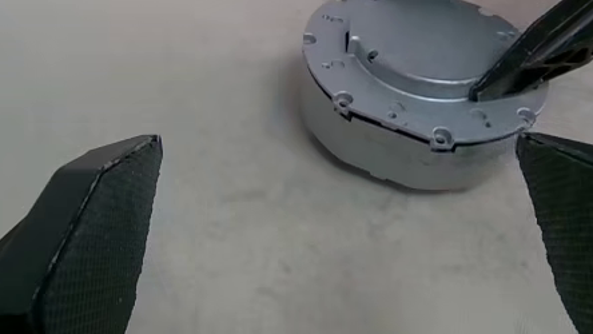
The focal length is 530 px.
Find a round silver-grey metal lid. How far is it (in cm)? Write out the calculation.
Pixel: (397, 62)
Edges: (308, 21), (540, 109)
Size in pixels = √((540 - 308)² + (109 - 21)²) = 248 px
Physical size ≈ 8.7 cm
Depth = focal length × physical size / size in pixels = 530 × 8.7 / 248 = 18.6 cm
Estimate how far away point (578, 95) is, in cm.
21.9
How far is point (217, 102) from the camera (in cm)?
20.2
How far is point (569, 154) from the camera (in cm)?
8.5
